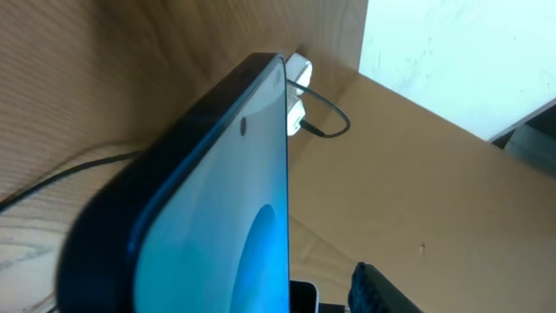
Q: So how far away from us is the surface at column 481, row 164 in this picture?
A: 820 millimeters.
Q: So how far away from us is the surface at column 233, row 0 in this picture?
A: 312 millimeters.
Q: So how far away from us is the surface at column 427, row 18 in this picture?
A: 596 millimeters.
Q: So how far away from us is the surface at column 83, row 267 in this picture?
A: 36 millimeters.
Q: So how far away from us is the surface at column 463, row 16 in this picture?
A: 540 millimeters.
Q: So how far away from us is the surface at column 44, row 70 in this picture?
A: 202 millimeters.
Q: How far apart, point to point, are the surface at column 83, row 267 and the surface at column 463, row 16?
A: 631 millimeters.
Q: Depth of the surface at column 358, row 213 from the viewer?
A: 854 millimeters.
